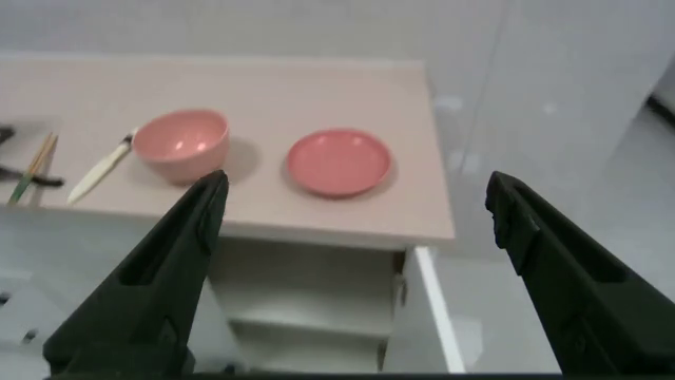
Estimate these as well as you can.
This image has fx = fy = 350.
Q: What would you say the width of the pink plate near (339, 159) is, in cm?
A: I'd estimate 16.8 centimetres.
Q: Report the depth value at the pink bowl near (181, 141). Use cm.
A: Roughly 59.8 centimetres.
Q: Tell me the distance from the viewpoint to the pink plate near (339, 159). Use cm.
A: Roughly 59.5 centimetres from the viewpoint.
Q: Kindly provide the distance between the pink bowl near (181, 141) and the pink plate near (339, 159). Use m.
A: Around 0.274 metres, point to point.
